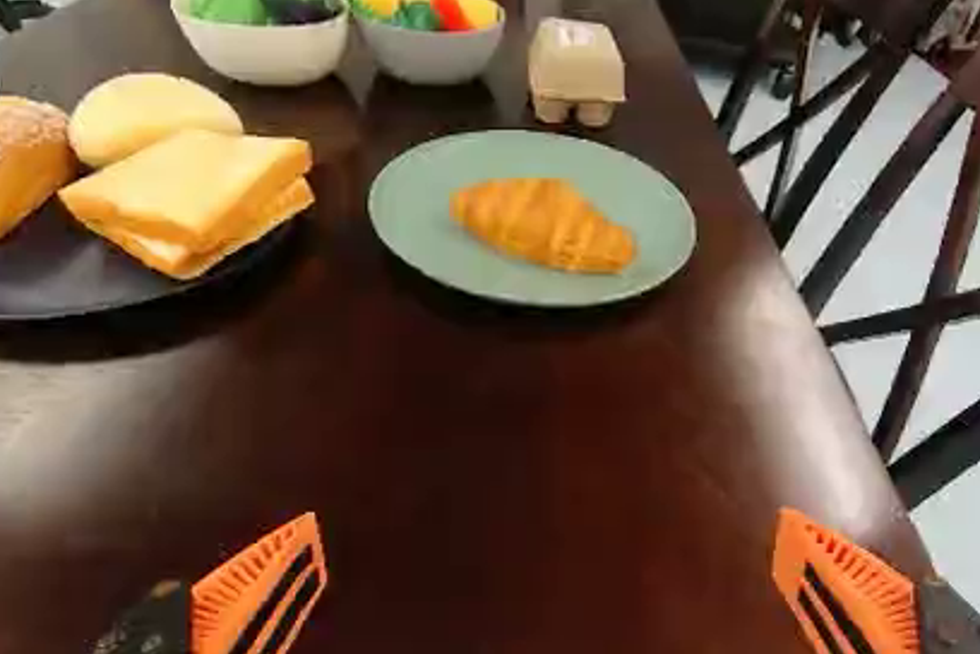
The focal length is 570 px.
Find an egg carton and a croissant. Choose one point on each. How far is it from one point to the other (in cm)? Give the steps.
Egg carton: at (577, 78), depth ≈ 56.3 cm
Croissant: at (541, 224), depth ≈ 40.1 cm
Difference in the image plane ≈ 19.6 cm
Depth difference = 56.3 − 40.1 = 16.2 cm
Total distance = √(difference in the image plane² + depth difference²) = √(19.6² + 16.2²) = 25.4 cm
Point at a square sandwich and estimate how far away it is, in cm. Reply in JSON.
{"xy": [193, 198], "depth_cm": 35.1}
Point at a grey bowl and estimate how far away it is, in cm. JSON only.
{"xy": [421, 58], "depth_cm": 57.9}
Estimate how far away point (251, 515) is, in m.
0.265
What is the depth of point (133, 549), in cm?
24.8
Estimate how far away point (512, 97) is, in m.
0.636
